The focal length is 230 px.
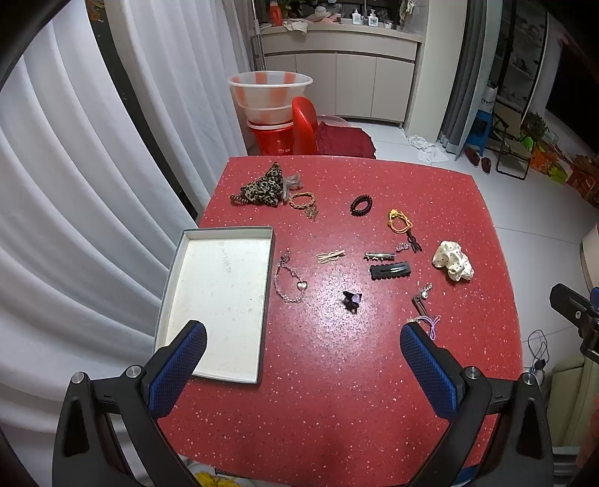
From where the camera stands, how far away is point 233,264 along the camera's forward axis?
1.475 ft

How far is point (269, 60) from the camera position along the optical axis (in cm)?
120.9

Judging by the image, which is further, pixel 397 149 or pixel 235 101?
pixel 397 149

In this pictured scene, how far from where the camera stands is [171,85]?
1.564ft

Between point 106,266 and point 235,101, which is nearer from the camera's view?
point 106,266

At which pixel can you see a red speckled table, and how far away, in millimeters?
(337, 393), 325 millimeters

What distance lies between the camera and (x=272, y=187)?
51.1cm

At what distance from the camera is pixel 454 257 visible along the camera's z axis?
0.380m

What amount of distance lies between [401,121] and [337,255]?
175.5cm

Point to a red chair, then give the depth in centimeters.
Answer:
[305,123], 82.3 centimeters

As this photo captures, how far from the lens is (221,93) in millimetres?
801

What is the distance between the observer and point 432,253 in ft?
1.435

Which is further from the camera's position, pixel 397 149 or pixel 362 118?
pixel 362 118

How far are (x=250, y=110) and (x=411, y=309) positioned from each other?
1201 mm

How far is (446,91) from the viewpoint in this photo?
1.106 meters

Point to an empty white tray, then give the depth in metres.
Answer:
(221, 284), 0.429 metres

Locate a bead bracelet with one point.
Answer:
(290, 281)

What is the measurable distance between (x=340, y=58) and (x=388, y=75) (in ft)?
1.215

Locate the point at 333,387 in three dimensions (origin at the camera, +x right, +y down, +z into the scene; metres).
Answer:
(0.051, 0.214, 0.330)

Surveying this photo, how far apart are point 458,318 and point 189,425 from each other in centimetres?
54.2

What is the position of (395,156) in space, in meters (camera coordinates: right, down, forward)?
(0.667, -0.706, 1.451)

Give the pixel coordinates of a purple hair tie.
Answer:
(428, 322)

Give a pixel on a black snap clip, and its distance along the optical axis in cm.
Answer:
[390, 270], 42.0 cm
